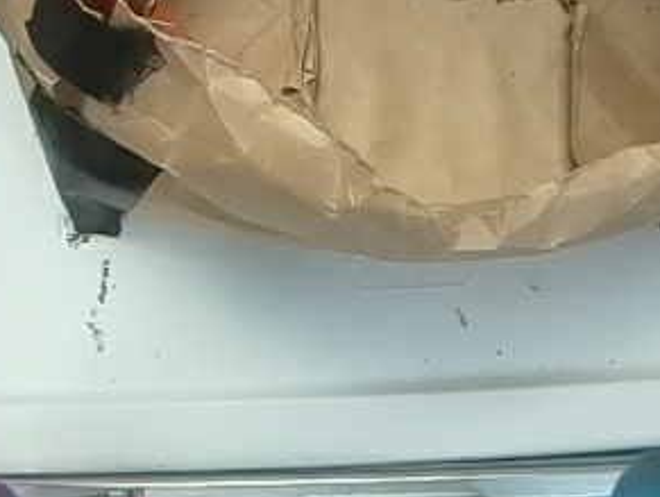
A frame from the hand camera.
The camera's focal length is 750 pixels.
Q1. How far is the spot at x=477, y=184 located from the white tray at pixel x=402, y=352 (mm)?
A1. 73

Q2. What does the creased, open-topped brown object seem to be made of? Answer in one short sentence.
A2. It seems to be made of brown paper.

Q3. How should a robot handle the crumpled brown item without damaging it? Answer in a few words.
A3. Grip its edge gently, avoid tearing

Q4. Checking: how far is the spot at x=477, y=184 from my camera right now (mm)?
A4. 301

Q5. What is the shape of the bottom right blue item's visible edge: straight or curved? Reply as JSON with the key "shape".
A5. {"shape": "curved"}

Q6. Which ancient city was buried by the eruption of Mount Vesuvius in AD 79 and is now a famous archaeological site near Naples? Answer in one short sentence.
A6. The city was Pompeii.

